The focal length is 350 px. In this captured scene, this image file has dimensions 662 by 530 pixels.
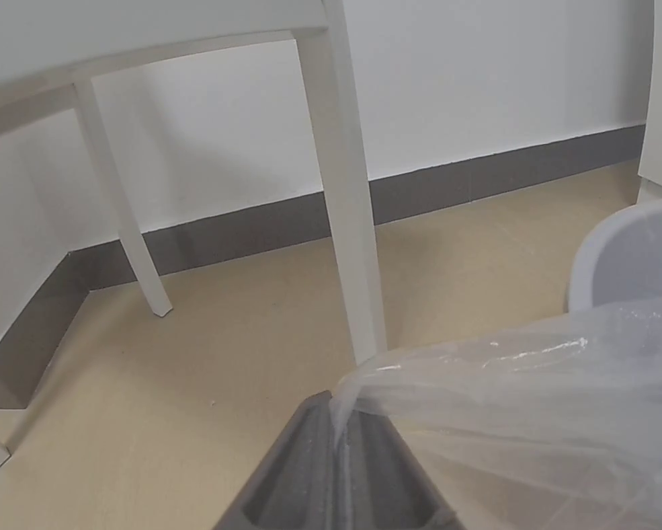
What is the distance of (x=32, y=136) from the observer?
1.487 feet

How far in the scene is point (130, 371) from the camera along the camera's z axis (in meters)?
0.448

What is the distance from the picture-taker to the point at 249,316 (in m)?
0.515

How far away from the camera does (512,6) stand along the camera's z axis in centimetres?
47.9

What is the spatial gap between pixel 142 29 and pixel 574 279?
0.609ft

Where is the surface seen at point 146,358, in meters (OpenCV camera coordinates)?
(-0.265, 0.140, 0.466)

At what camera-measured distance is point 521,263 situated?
1.642 feet

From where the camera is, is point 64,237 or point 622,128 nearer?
point 64,237

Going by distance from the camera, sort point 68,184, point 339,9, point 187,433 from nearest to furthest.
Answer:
point 339,9 < point 187,433 < point 68,184

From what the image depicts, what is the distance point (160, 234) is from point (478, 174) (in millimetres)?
620

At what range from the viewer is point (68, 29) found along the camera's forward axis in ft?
0.208

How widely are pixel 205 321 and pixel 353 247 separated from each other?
34.3 cm

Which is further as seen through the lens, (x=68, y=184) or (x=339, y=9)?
(x=68, y=184)

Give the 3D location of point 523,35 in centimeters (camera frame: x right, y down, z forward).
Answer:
(36.7, -42.2, 51.1)

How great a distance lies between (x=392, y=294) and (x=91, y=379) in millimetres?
458

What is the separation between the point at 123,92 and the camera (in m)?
0.455

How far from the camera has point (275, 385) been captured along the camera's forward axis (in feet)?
1.334

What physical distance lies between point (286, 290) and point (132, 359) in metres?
0.257

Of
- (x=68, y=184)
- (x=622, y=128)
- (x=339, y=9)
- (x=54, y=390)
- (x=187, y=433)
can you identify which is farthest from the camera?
(x=622, y=128)

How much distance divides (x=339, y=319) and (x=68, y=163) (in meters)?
0.524

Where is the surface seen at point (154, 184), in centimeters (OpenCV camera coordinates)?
(-30.5, -13.2, 54.6)

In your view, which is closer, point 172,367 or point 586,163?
point 172,367

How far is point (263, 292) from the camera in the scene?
55.5cm
